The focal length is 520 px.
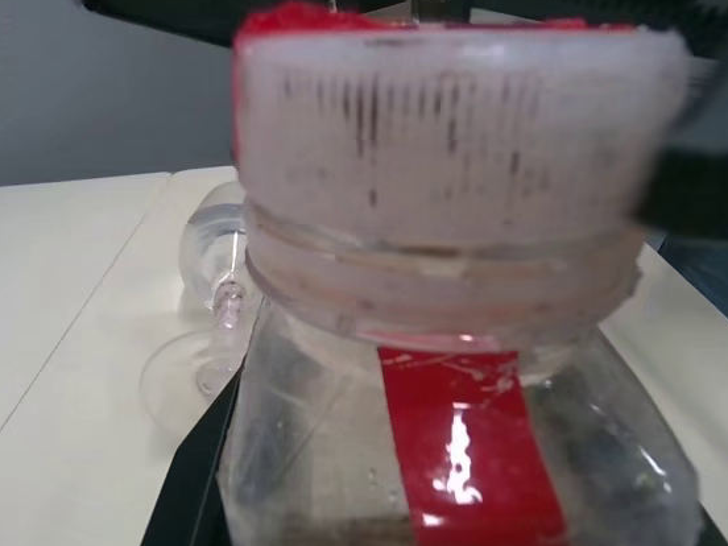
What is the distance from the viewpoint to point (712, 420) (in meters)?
0.24

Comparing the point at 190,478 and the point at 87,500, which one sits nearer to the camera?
the point at 190,478

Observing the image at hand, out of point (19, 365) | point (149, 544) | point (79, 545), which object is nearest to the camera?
point (149, 544)

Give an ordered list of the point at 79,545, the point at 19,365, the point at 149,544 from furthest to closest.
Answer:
the point at 19,365 > the point at 79,545 > the point at 149,544

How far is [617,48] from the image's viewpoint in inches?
2.63

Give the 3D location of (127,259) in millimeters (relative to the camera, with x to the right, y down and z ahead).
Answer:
(-183, -11, 400)

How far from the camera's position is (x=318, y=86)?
0.07m

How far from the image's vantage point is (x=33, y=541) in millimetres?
206

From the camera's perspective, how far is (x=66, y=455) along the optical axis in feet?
0.80

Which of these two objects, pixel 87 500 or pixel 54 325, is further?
pixel 54 325

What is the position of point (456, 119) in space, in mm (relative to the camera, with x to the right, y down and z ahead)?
(12, -20, 68)

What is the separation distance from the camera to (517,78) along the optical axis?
2.56 inches

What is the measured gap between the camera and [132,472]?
0.23 m

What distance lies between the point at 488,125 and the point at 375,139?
15 mm

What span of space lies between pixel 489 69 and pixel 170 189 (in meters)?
0.50

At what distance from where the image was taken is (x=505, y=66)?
0.07 m

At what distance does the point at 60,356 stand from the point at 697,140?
0.33 meters

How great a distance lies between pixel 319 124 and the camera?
7.2 cm

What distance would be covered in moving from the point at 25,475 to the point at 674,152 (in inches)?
11.02

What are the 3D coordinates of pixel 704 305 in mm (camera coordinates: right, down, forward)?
(202, 19, 308)

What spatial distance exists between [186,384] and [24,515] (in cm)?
8.6

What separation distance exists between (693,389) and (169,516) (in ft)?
0.89
